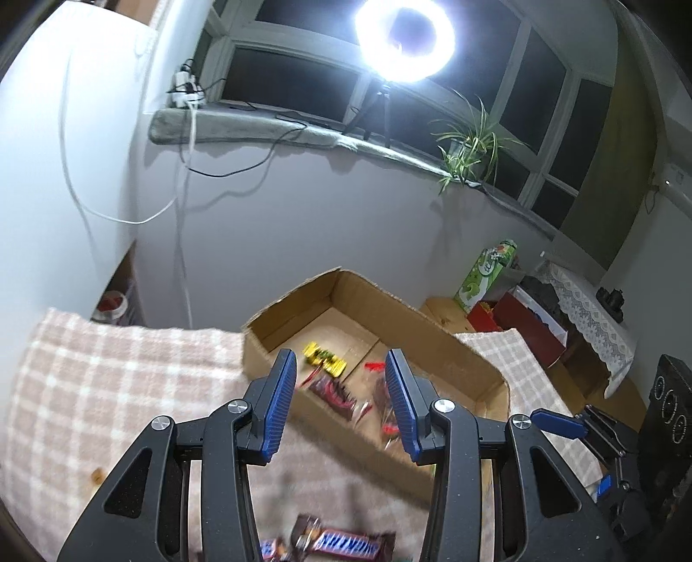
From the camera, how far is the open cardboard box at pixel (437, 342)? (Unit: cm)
30.6 centimeters.
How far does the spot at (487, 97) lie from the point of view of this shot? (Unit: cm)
Close to 117.2 centimeters.
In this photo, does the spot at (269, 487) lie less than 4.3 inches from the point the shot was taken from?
No
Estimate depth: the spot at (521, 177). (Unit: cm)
The depth is 164.1 centimeters.
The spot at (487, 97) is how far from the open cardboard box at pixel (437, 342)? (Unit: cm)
It comes to 173.9 centimeters.
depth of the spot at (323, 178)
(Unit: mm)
Maybe 591 millimeters.
